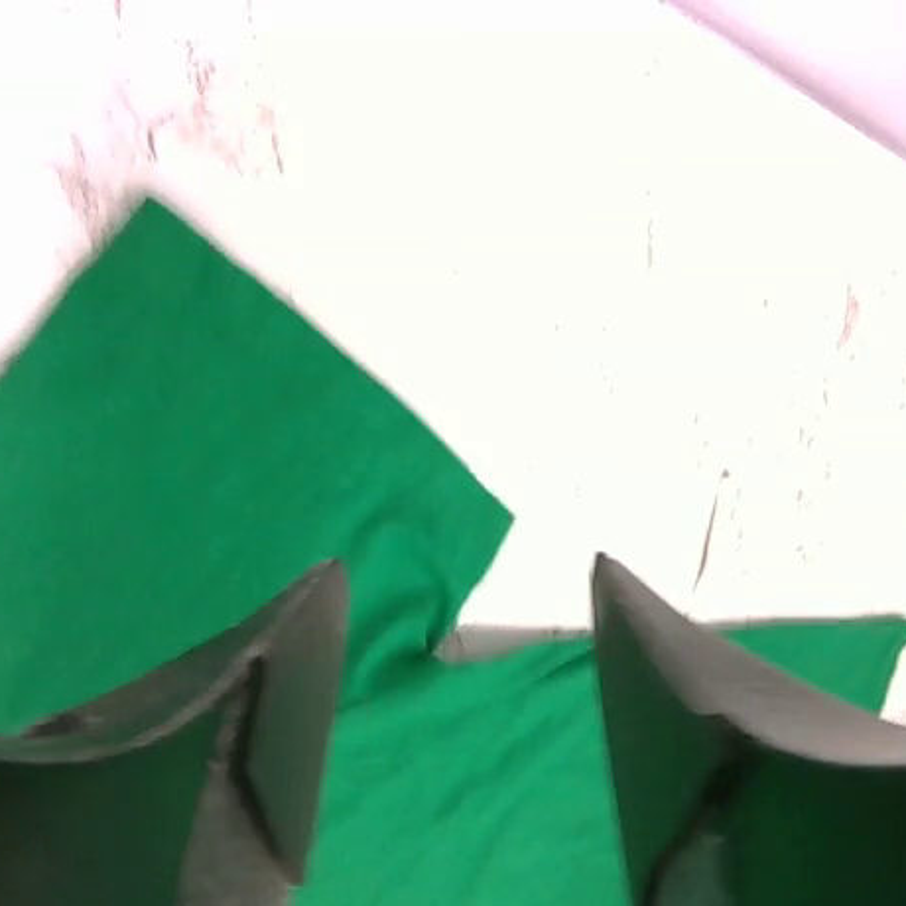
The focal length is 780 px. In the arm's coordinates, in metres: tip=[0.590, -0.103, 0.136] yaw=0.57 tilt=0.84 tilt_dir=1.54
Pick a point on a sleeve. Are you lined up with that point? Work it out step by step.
Sleeve: at (188, 434)
Going straight down, the gripper lands at: (270, 467)
Gap right in the image ≈ -0.024 m
Gap up in the image ≈ 0.013 m
Image right, in the arm's axes = (cos(yaw), sin(yaw)) = (cos(0.57), sin(0.57)) = (0.842, 0.540)
Image up, in the arm's axes = (-sin(yaw), cos(yaw)) = (-0.540, 0.842)
Move = gap right × image right + gap up × image up = -0.024 × (0.842, 0.540) + 0.013 × (-0.540, 0.842) = (-0.027, -0.002) m
Goal = tip + move = (0.590, -0.103) + (-0.027, -0.002) = (0.563, -0.105) m
Distance to move = √((-0.027)² + (-0.002)²) = 0.027 m
Lined up (within 0.02 m)? 0.027 ≥ 0.02, so no
